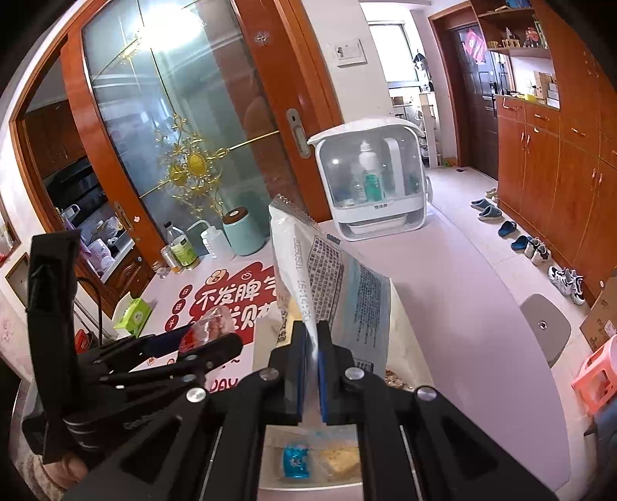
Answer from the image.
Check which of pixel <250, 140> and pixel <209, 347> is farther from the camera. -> Pixel <250, 140>
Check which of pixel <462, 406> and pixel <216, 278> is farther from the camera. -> Pixel <216, 278>
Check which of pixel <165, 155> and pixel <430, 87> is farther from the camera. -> Pixel <430, 87>
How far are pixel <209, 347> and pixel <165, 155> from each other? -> 789 millimetres
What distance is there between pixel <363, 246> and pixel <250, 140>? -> 473 millimetres
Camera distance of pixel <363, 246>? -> 605 millimetres
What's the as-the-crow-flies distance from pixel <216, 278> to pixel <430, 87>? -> 3211 millimetres
